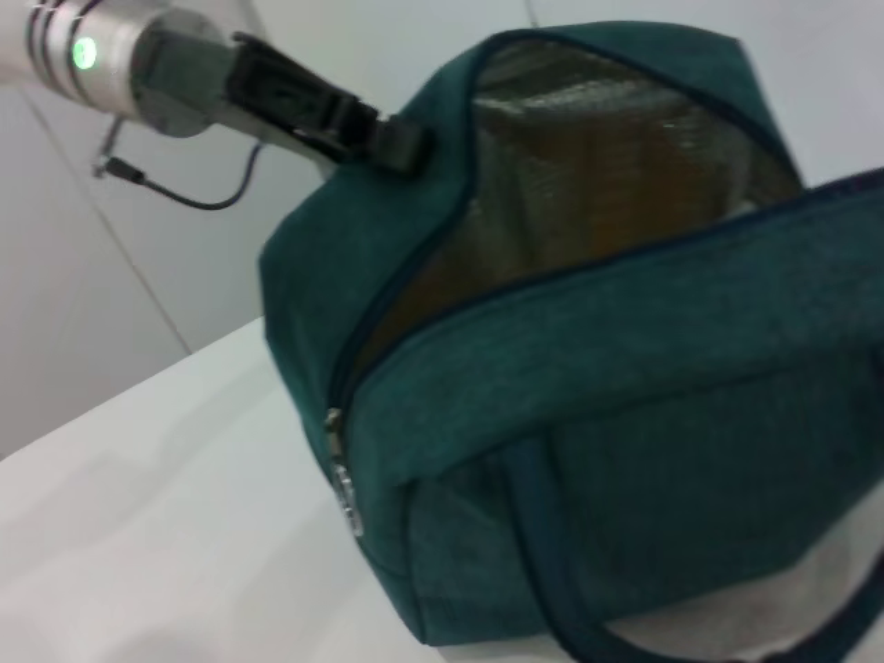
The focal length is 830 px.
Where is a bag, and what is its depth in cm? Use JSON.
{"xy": [578, 352], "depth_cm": 24.9}
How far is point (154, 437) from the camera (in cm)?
65.8
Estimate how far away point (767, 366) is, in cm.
25.1
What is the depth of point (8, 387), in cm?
142.6
